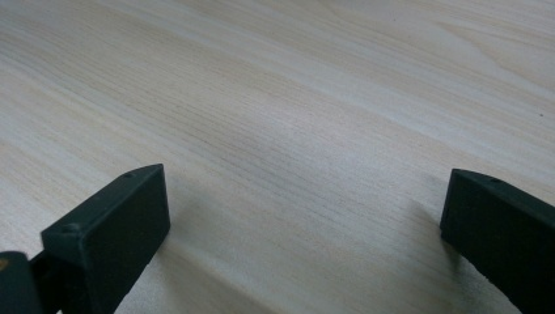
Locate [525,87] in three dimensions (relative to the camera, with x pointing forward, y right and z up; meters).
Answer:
(0.167, 0.147, 0.041)

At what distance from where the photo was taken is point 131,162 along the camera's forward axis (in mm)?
140

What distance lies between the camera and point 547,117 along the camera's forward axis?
0.16 meters

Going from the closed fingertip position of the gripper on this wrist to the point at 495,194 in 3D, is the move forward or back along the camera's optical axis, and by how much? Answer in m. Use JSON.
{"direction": "back", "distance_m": 0.036}

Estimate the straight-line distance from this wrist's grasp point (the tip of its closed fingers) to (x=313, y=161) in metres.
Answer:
0.03

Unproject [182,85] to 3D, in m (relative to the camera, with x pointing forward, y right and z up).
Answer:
(0.167, -0.056, 0.042)

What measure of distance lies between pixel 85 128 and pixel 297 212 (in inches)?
4.81

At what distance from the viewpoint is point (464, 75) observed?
0.17 meters

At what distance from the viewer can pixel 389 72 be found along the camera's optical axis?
0.17 metres

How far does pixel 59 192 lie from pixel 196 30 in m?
0.13

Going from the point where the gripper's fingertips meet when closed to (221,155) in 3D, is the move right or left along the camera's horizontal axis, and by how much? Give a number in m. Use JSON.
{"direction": "left", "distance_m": 0.037}

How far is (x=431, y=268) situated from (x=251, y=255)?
7.4 cm

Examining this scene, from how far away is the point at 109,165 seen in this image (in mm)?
140

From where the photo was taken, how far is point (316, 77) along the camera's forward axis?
170 millimetres

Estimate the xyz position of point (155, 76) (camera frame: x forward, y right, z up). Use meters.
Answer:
(0.171, -0.073, 0.048)

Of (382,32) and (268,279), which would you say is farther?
(382,32)

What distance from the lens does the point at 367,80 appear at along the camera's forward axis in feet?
0.56

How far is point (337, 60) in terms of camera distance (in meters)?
0.18

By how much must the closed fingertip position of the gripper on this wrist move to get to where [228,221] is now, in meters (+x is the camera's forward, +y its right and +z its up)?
(0.017, -0.031, -0.023)

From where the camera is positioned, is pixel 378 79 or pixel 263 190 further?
pixel 378 79

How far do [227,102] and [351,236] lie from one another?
0.317ft

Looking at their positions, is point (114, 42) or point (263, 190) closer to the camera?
point (263, 190)

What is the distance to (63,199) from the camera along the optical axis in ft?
0.44

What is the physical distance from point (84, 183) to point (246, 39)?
126mm

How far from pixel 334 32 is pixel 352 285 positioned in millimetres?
155
